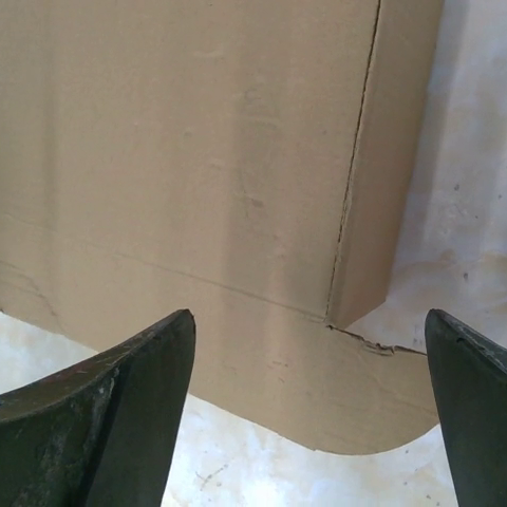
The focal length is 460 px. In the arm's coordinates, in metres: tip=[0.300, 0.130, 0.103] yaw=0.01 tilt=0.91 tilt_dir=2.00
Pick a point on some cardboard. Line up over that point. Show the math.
Cardboard: pixel (192, 129)
Going straight down, the gripper lands at: (356, 302)
Offset right in the image ≈ -0.070 m
Offset up in the image ≈ 0.071 m
Image right, in the arm's axes = (cos(yaw), sin(yaw)) = (cos(0.01), sin(0.01)) = (1.000, 0.010)
Image up, in the arm's axes = (-sin(yaw), cos(yaw)) = (-0.010, 1.000)
Move = offset right × image right + offset up × image up = -0.070 × (1.000, 0.010) + 0.071 × (-0.010, 1.000) = (-0.071, 0.070) m
New position = tip + move = (0.300, 0.130) + (-0.071, 0.070) = (0.229, 0.200) m
Distance to move = √((-0.071)² + 0.070²) = 0.100 m
Already lined up (within 0.02 m)? 0.100 ≥ 0.02, so no
